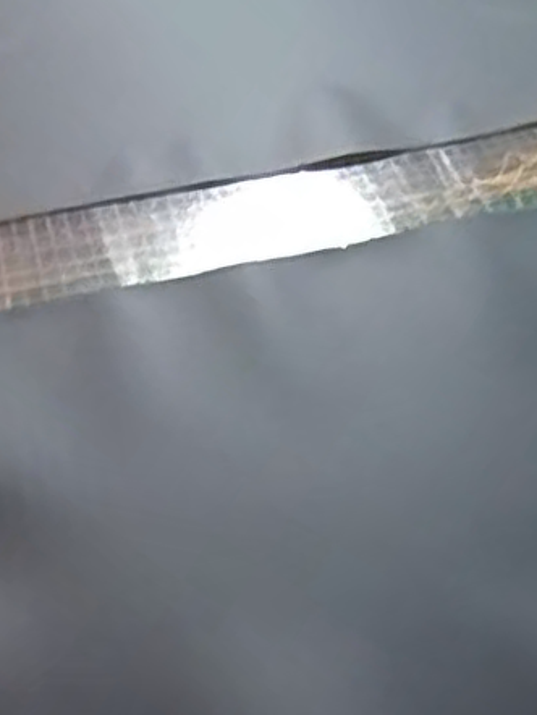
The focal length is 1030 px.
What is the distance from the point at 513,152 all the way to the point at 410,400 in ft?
0.634

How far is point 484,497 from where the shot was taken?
494 mm

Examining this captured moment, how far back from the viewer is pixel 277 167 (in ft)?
2.042

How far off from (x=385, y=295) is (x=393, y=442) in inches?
3.53

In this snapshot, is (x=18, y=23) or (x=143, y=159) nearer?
(x=143, y=159)

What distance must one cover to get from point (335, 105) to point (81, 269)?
20.5cm

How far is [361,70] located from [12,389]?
33.3 centimetres

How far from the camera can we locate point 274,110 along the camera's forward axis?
0.659m

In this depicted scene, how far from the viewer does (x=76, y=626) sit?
45.0cm

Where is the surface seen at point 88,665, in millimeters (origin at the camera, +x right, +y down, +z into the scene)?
(-76, 129, 441)

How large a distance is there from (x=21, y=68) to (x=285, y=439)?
0.350 metres

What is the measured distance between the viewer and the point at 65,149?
630 mm

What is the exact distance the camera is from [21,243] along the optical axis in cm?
58.1

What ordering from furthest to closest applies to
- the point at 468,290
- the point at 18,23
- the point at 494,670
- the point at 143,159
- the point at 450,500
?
the point at 18,23, the point at 143,159, the point at 468,290, the point at 450,500, the point at 494,670

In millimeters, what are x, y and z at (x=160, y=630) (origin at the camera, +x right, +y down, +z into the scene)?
(-47, 117, 453)

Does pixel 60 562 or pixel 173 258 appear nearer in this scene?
pixel 60 562

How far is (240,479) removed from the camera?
495 mm

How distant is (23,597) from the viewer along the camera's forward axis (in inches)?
17.87

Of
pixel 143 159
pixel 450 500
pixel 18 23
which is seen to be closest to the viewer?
pixel 450 500

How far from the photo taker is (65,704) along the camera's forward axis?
430 mm

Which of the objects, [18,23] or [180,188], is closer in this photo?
[180,188]

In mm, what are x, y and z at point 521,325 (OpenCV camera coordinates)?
(134, -17, 548)

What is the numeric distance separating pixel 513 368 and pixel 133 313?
0.658ft
